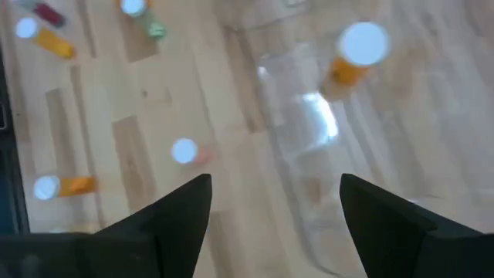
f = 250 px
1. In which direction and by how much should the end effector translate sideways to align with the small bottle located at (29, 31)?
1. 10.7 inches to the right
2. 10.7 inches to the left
2.
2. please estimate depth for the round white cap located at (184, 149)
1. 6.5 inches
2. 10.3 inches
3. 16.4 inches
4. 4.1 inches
2.
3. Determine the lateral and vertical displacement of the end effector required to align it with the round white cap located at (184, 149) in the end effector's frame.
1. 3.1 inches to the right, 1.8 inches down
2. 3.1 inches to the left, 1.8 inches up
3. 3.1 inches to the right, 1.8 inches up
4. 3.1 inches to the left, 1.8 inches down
4.
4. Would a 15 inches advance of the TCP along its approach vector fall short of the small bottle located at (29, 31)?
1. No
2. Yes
1.
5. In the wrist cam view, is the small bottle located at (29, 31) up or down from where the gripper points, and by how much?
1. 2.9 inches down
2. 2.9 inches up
2.
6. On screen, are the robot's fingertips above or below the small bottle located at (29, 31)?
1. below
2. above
1.
